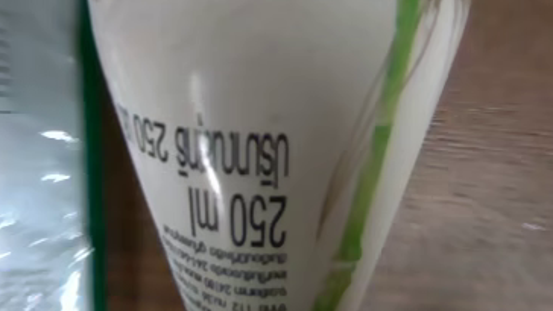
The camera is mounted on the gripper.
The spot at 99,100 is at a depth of 12.1 cm.
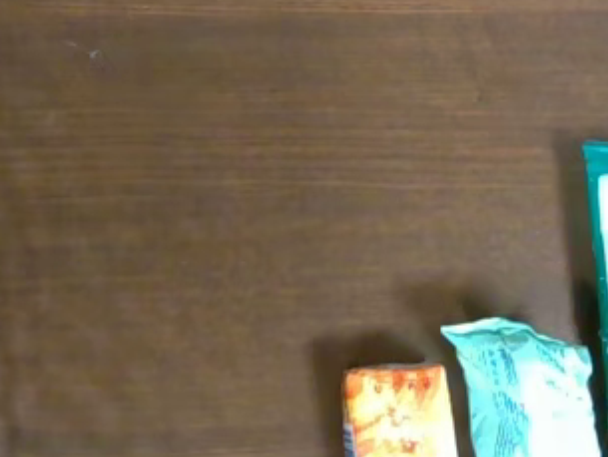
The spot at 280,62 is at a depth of 37.4 cm.
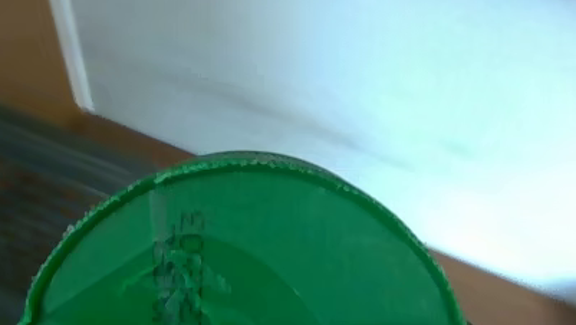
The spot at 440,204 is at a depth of 61.4 cm.
